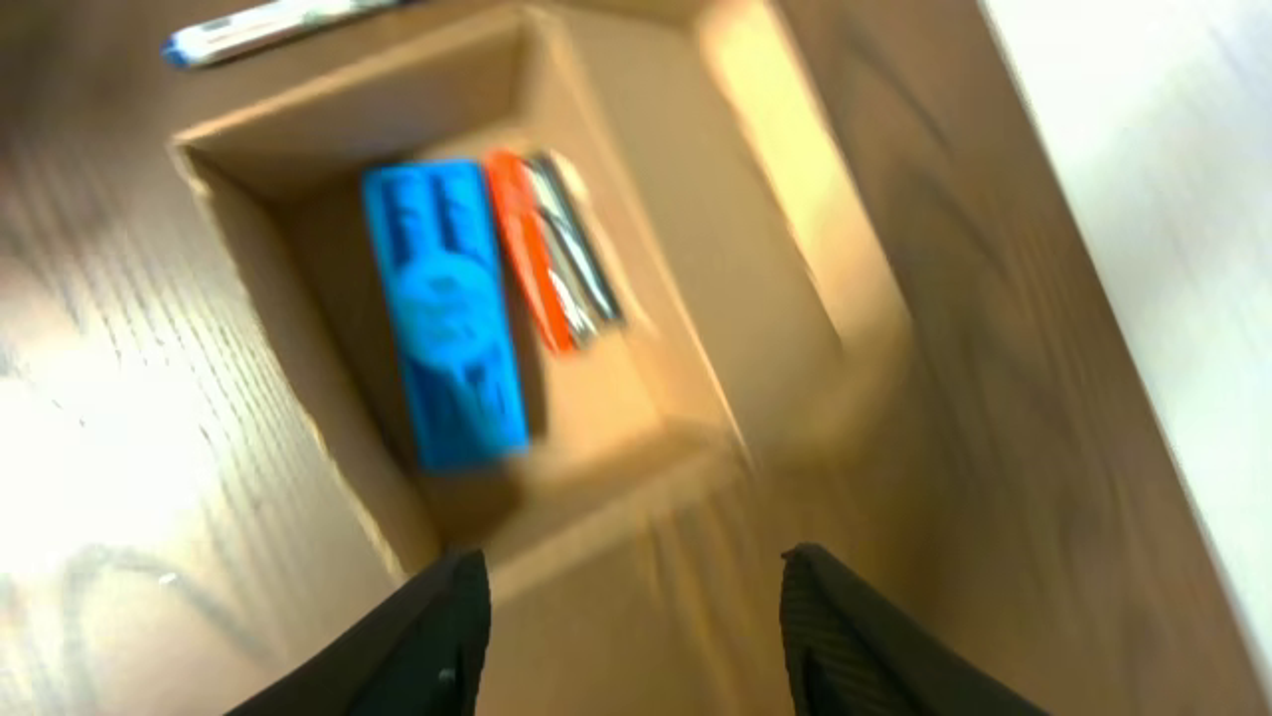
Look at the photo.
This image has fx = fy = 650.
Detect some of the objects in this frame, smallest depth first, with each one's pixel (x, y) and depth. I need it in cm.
1. cardboard box: [730, 333]; 27.4 cm
2. blue plastic case: [434, 237]; 30.5 cm
3. orange marker: [523, 243]; 31.8 cm

